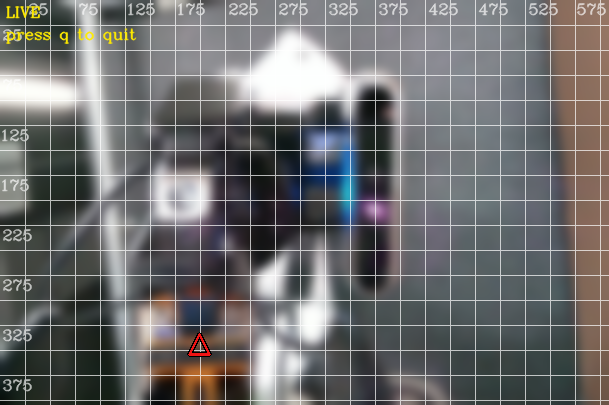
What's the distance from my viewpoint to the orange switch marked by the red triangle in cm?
14 centimetres

